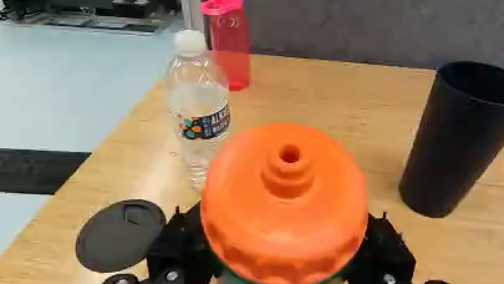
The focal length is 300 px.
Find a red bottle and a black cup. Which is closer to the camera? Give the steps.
Red bottle: at (228, 37), depth ≈ 50.4 cm
Black cup: at (464, 137), depth ≈ 27.5 cm
Compare the depths: 27.5 < 50.4
Closer: black cup
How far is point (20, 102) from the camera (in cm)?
174.1
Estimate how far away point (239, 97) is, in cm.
55.3
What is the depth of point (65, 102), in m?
1.752
